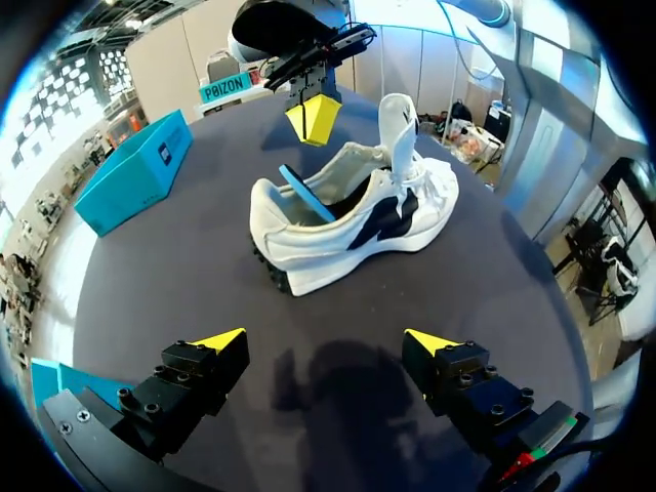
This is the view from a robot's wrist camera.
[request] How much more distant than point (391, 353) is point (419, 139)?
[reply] 0.234 meters
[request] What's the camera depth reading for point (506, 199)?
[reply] 0.501 meters
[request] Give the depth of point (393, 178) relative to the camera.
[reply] 0.184 meters
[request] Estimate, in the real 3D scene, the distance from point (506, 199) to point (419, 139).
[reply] 0.378 meters
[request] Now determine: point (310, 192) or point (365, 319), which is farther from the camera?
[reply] point (365, 319)
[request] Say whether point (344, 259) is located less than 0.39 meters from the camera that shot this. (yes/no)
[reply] yes
